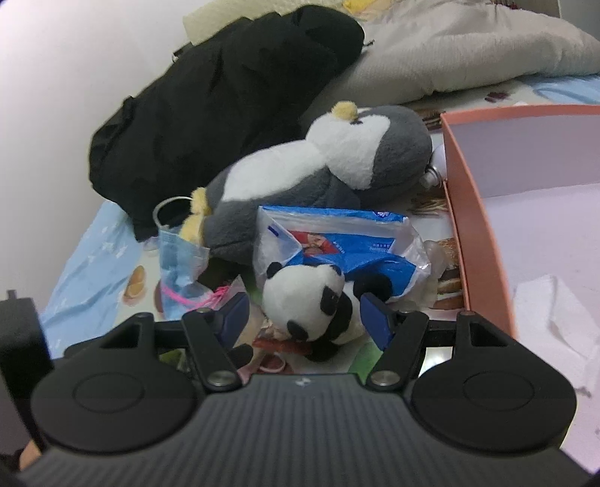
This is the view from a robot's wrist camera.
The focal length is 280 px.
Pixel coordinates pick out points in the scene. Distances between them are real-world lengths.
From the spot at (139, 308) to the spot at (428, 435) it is 18.4 inches.
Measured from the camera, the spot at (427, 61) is 15.1 inches away.
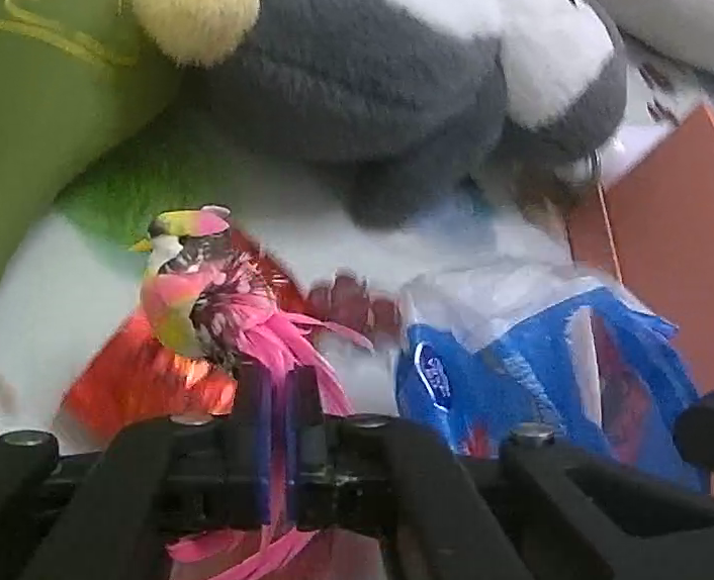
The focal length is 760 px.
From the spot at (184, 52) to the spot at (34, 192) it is 2.8 inches.
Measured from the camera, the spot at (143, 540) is 3.0 inches away.
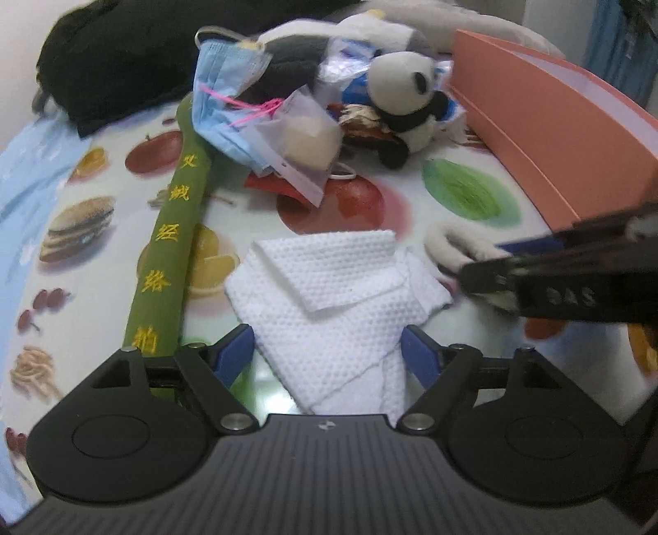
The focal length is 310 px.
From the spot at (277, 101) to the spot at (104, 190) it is 8.1 inches.
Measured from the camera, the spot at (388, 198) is 9.7 inches away.
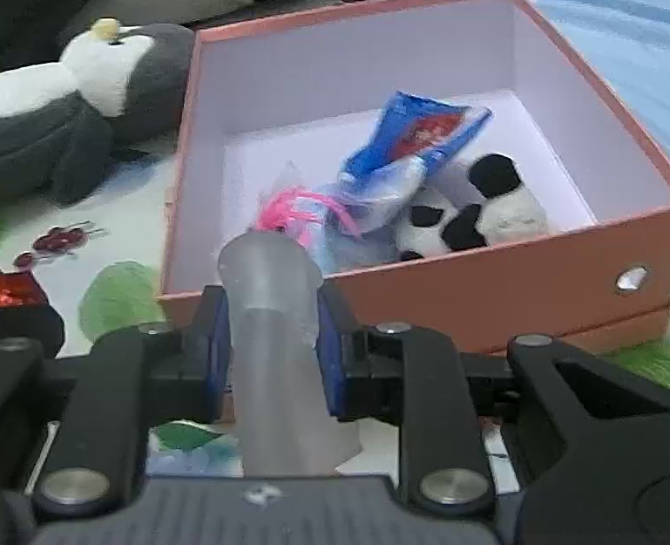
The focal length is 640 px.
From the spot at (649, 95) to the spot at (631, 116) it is 10.6 inches.
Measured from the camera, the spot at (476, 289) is 13.7 inches away.
